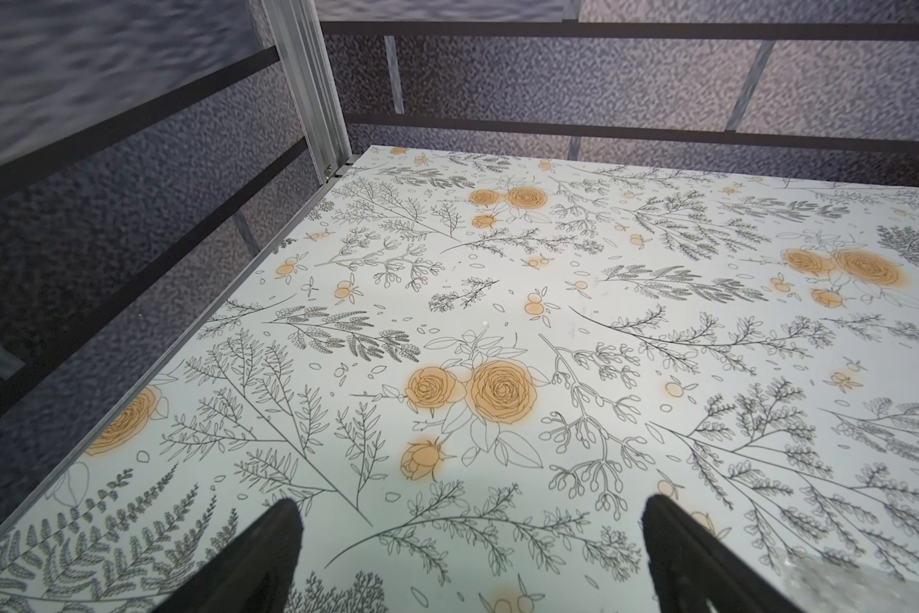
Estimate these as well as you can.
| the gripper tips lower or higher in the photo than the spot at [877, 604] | Higher. |
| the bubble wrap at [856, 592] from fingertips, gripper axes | 0.151 m to the right / 0.066 m down / 0.014 m forward. |
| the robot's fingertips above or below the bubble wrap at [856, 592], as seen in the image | Above. |
